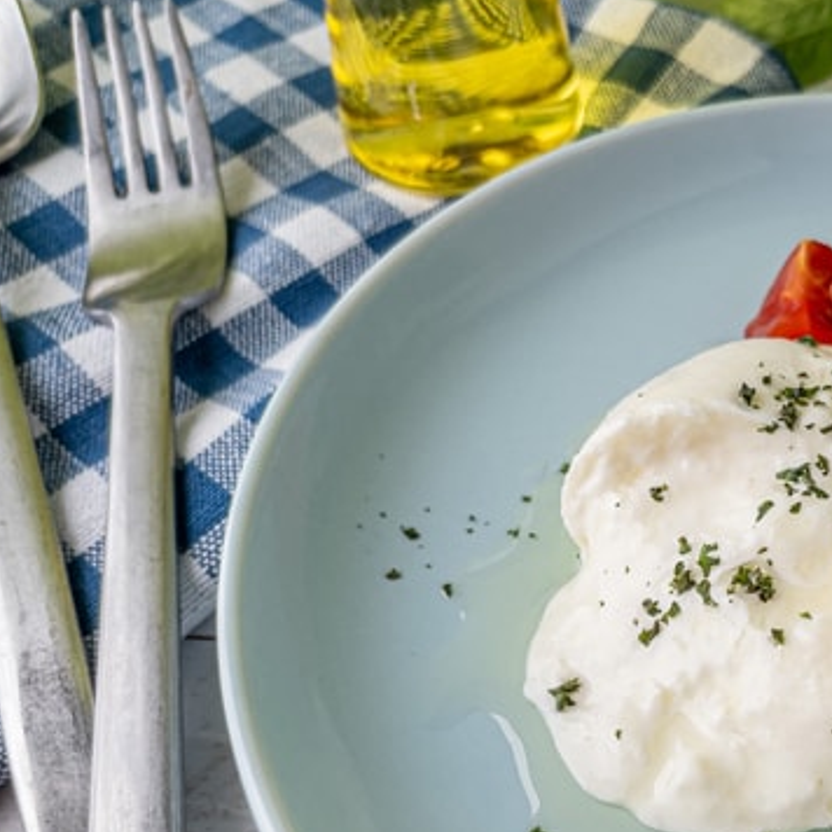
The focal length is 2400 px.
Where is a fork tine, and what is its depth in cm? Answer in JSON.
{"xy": [89, 111], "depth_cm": 45.6}
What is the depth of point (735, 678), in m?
0.347
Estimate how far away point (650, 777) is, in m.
0.345
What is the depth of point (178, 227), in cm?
44.5
